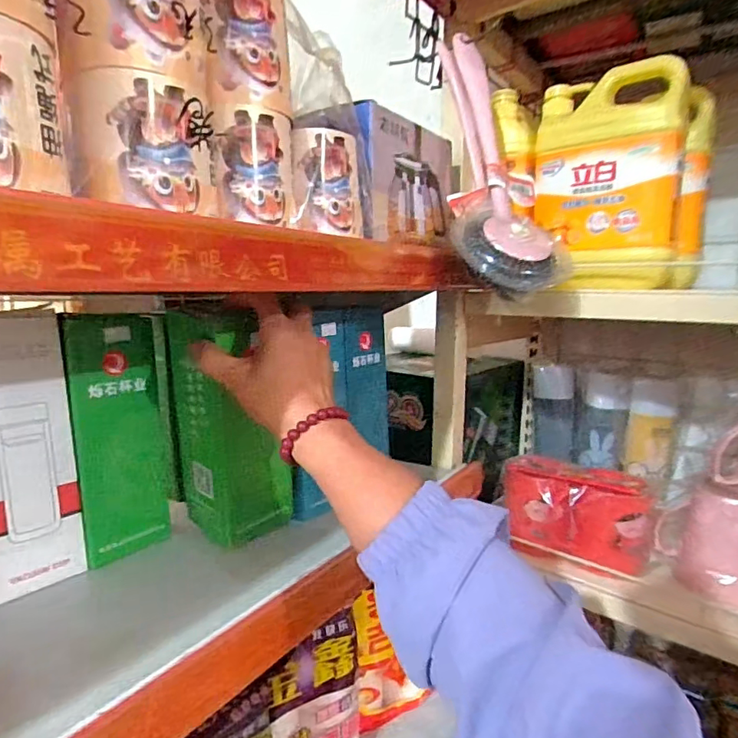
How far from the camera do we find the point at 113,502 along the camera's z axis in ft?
1.419

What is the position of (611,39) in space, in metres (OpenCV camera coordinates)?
(0.350, -0.477, 0.734)

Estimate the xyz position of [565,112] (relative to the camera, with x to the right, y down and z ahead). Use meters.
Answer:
(0.231, -0.301, 0.594)

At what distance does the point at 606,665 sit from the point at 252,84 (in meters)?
0.378

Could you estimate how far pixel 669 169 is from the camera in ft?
1.739

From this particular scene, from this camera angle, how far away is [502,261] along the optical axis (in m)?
0.454

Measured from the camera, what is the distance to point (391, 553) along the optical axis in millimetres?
299

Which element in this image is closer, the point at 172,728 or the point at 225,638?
the point at 172,728

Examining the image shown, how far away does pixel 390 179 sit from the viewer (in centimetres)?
46.2

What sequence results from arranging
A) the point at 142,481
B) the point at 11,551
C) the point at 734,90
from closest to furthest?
the point at 11,551
the point at 142,481
the point at 734,90

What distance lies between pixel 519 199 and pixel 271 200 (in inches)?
11.23

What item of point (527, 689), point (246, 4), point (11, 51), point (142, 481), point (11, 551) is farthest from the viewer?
point (142, 481)

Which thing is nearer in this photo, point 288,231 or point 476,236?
point 288,231

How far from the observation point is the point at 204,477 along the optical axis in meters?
0.455

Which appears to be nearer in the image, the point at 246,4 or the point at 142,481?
the point at 246,4

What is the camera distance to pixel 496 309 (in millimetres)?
599

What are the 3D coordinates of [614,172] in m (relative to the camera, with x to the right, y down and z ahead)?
(0.265, -0.211, 0.547)

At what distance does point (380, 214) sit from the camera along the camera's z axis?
45.2cm

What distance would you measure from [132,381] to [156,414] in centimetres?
3.8

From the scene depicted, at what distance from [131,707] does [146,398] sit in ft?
0.813

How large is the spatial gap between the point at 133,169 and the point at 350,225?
0.554ft

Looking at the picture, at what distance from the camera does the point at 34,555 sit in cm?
39.0

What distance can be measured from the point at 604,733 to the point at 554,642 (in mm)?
40
